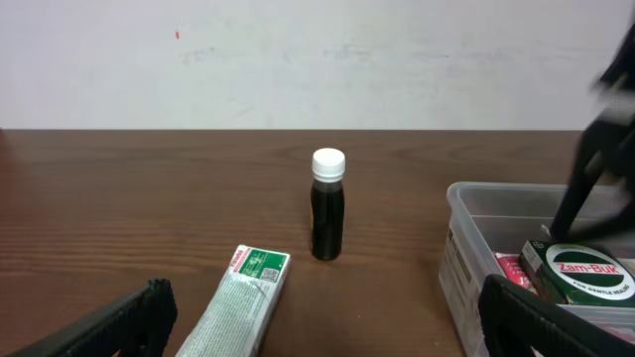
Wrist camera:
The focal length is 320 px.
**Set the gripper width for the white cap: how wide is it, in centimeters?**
2.8 cm.

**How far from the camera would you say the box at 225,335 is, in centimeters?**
22.9 cm.

